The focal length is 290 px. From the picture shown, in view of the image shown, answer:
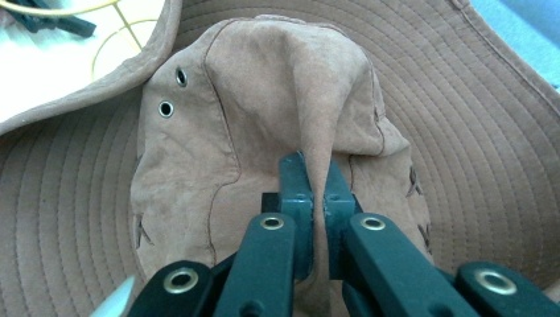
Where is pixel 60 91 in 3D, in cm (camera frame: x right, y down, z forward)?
(-29.3, -8.9, 38.0)

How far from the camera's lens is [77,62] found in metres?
0.395

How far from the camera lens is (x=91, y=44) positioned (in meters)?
0.405

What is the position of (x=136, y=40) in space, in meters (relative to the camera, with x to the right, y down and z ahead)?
(-0.204, -0.169, 0.408)

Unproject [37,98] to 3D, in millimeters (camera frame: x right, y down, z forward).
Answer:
(-318, -79, 374)

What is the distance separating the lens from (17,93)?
1.223 ft

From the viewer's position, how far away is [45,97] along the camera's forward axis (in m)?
0.376

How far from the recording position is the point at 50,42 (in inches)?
15.78

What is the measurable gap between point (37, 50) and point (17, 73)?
0.041 metres

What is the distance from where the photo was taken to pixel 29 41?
1.308 feet

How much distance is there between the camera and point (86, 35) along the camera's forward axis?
40.5 centimetres

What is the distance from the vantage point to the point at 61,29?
40.9cm

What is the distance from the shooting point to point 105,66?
39.5 cm
